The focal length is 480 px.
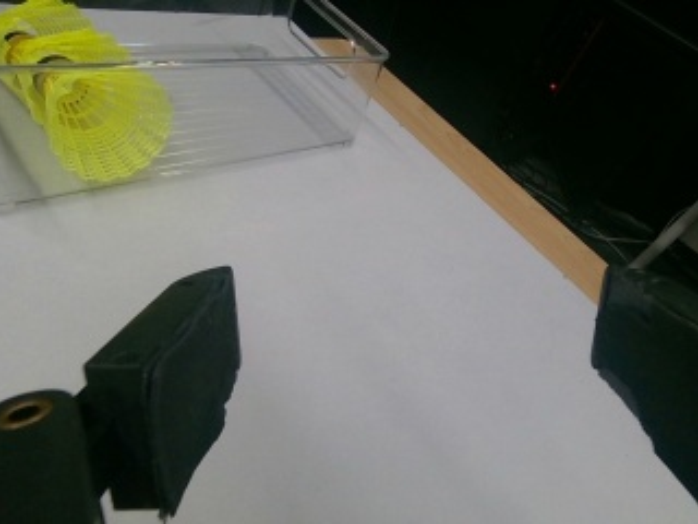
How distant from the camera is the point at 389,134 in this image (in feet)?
1.378

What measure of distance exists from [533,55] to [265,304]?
4.903 ft

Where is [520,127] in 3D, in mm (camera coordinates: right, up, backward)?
(674, 528, -1827)

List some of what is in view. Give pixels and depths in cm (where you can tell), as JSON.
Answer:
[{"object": "white worktop", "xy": [382, 328], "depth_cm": 27.1}, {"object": "clear tray", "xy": [243, 121]}]

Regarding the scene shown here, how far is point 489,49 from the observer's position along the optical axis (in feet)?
4.742

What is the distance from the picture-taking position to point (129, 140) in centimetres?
26.4

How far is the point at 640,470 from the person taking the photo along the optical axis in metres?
0.259

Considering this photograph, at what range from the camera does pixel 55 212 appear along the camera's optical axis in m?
0.256

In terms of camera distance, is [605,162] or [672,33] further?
[605,162]

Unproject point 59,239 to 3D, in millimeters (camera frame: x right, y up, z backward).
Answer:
(-146, 12, -246)

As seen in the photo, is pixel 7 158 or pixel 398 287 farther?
pixel 398 287

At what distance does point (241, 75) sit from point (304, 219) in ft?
0.307

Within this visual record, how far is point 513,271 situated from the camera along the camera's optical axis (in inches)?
13.49

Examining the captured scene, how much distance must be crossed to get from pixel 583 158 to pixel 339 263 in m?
1.647

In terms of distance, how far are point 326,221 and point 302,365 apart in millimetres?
112

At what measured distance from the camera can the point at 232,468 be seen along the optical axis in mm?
197

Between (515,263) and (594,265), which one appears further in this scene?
(594,265)

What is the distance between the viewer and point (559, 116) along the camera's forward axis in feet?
5.655
